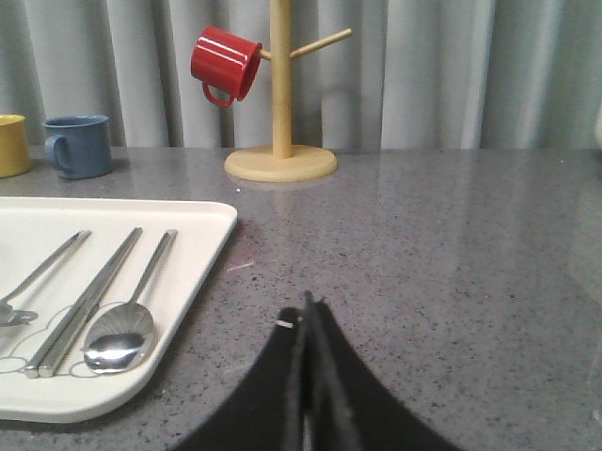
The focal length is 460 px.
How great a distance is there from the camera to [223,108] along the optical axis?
69.9 cm

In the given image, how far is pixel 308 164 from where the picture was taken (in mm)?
579

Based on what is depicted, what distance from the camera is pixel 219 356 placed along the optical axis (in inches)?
10.23

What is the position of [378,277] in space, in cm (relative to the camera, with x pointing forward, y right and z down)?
(33.8, 5.9, 4.6)

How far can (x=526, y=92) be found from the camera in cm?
65.4

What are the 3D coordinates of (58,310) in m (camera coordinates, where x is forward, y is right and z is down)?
(0.303, -0.155, 0.062)

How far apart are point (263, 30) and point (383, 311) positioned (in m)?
0.474

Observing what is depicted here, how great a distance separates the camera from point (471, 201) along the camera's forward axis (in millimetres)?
483

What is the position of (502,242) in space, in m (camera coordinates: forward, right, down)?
(0.389, 0.171, 0.024)

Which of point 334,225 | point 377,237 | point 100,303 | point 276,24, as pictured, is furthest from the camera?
point 276,24

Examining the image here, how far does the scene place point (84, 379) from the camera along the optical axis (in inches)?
9.58

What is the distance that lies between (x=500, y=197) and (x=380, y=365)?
0.311 m

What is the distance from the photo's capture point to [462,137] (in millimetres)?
685

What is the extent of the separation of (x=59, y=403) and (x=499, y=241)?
0.336 metres

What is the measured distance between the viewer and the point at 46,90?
2.260 feet

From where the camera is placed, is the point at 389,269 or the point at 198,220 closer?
the point at 389,269

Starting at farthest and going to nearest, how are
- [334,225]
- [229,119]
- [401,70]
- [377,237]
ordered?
[229,119] → [401,70] → [334,225] → [377,237]

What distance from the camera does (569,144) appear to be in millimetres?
685

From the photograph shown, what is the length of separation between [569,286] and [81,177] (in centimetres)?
52.2

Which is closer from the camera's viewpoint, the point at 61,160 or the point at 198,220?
the point at 198,220

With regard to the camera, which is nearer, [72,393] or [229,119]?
[72,393]

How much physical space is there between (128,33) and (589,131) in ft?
2.168

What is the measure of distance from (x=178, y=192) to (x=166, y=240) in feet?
0.454
